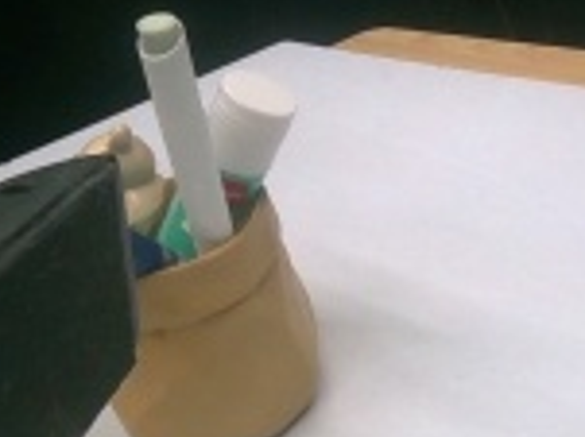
Input: From where this photo was taken, how far away is the spot at 435,195? Use cm. Round it. Answer in a sentence.
Output: The distance between the lens and the spot at 435,195 is 43 centimetres.
Input: In three-dimensional space, how far apart are the spot at 404,404 and the holder at 211,334? Use cm. Round it. Answer in a sentence.
Output: The direct distance between the spot at 404,404 and the holder at 211,334 works out to 7 centimetres.
Input: Which is closer: the spot at 284,13, the spot at 153,187? Answer in a sentence.
Output: In the depth comparison of the spot at 284,13 and the spot at 153,187, the closer one is the spot at 153,187.
Input: Based on this photo, what's the distance between the spot at 284,13 and the spot at 435,195? Use cm. Round it. Answer in a sentence.
Output: A straight line from the spot at 284,13 to the spot at 435,195 would be 119 centimetres long.
Input: Which sits in front relative to the camera, the spot at 528,183 or the spot at 145,404? Answer in a sentence.
Output: The nearer to the camera, of the spot at 528,183 and the spot at 145,404, is the spot at 145,404.
